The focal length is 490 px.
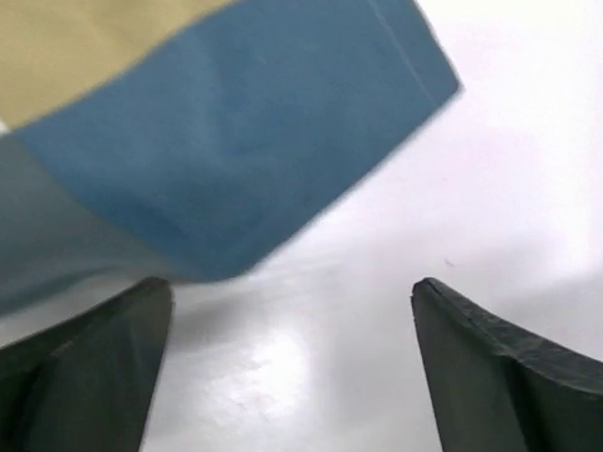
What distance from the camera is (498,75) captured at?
26.3 centimetres

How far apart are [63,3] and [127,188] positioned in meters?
0.068

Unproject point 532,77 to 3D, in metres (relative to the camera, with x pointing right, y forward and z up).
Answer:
(0.130, 0.275, 0.084)

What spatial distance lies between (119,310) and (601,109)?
0.310m

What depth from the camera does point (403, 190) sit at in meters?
0.233

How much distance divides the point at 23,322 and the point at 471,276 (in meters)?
0.200

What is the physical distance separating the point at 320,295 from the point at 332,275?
0.010 metres

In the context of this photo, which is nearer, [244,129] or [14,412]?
[14,412]

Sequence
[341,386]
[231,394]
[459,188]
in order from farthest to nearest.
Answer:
[459,188] > [341,386] > [231,394]

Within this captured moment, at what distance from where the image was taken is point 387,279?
0.227 meters

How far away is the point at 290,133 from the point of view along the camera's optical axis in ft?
0.672

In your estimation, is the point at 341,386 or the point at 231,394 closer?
the point at 231,394

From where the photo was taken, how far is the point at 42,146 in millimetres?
165

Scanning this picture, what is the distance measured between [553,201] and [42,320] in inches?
10.34

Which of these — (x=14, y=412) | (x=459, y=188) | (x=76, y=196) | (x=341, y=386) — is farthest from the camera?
(x=459, y=188)

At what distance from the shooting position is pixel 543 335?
0.272 metres

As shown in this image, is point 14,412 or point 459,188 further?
point 459,188

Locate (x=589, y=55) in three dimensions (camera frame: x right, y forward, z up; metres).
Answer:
(0.178, 0.299, 0.105)

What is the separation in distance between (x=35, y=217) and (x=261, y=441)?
0.394ft

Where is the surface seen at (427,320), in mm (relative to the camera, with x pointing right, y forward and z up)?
(36, 138, -27)

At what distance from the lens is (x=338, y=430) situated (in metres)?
0.213

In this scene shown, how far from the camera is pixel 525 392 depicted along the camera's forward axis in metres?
0.076

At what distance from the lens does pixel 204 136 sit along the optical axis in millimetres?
188
